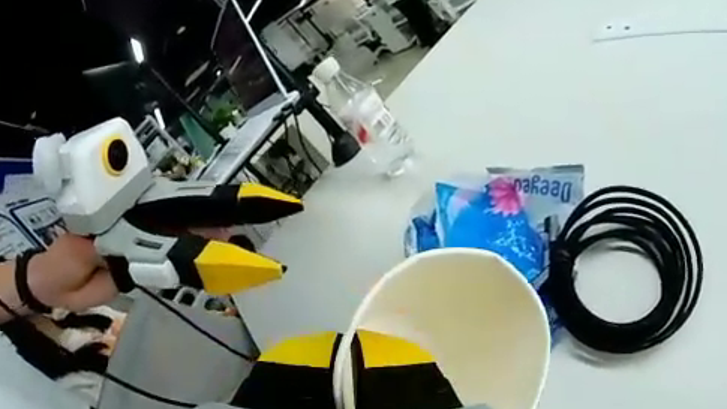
versus the bottle, the white paper cup in camera depth: closer
In this shot, the vertical image direction of the white paper cup with respect to the bottle is down.
